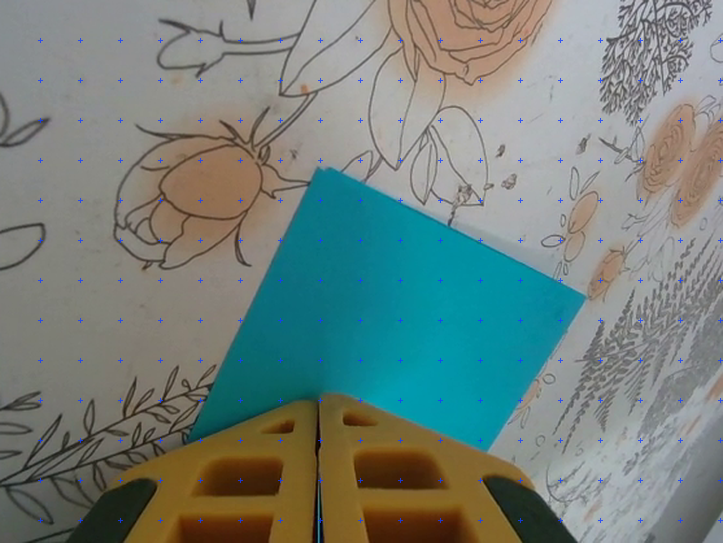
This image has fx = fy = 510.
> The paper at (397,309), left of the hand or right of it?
In the photo, the paper at (397,309) is found to the right of the gripper.
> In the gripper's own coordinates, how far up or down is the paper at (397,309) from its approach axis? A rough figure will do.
On the wrist cam picture, the paper at (397,309) is away from where the fingers aim, vertically, by 18 mm up.
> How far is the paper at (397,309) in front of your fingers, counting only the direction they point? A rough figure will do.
Ignoring sideways offset, the paper at (397,309) is ahead of the fingertips along the approach axis by 10 mm.
